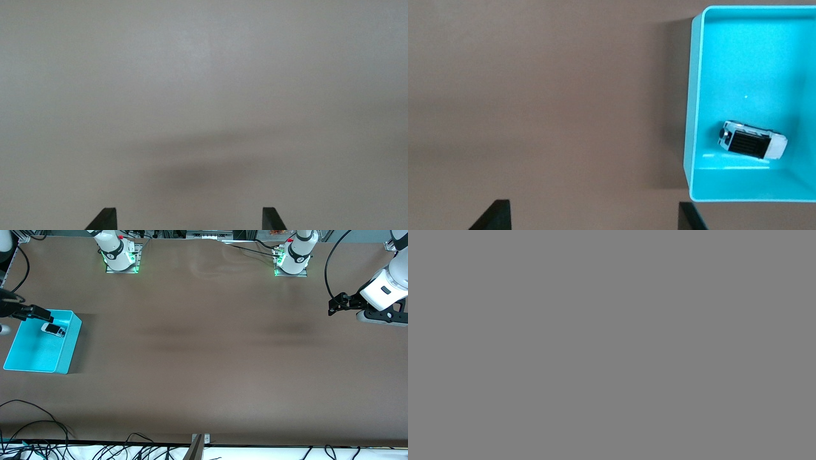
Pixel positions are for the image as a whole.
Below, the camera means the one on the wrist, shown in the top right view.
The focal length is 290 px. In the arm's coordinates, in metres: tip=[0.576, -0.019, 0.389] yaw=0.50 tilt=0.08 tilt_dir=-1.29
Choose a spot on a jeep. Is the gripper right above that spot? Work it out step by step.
Jeep: at (752, 139)
Where the gripper would land: (611, 93)
Offset right in the picture ≈ 0.254 m
Offset up in the picture ≈ -0.077 m
Picture right, in the arm's axes = (cos(yaw), sin(yaw)) = (cos(0.50), sin(0.50)) = (0.878, 0.479)
Picture up, in the arm's axes = (-sin(yaw), cos(yaw)) = (-0.479, 0.878)
Move = offset right × picture right + offset up × picture up = 0.254 × (0.878, 0.479) + (-0.077) × (-0.479, 0.878) = (0.260, 0.054) m
New position = tip + move = (0.576, -0.019) + (0.260, 0.054) = (0.836, 0.035) m
Length of the move = √(0.260² + 0.054²) = 0.266 m
Lined up (within 0.02 m)? 0.266 ≥ 0.02, so no
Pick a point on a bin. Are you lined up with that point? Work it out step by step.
Bin: at (695, 111)
Where the gripper would land: (611, 93)
Offset right in the picture ≈ 0.136 m
Offset up in the picture ≈ -0.012 m
Picture right, in the arm's axes = (cos(yaw), sin(yaw)) = (cos(0.50), sin(0.50)) = (0.878, 0.479)
Picture up, in the arm's axes = (-sin(yaw), cos(yaw)) = (-0.479, 0.878)
Move = offset right × picture right + offset up × picture up = 0.136 × (0.878, 0.479) + (-0.012) × (-0.479, 0.878) = (0.125, 0.055) m
New position = tip + move = (0.576, -0.019) + (0.125, 0.055) = (0.701, 0.036) m
Length of the move = √(0.125² + 0.055²) = 0.137 m
Lined up (within 0.02 m)? 0.137 ≥ 0.02, so no
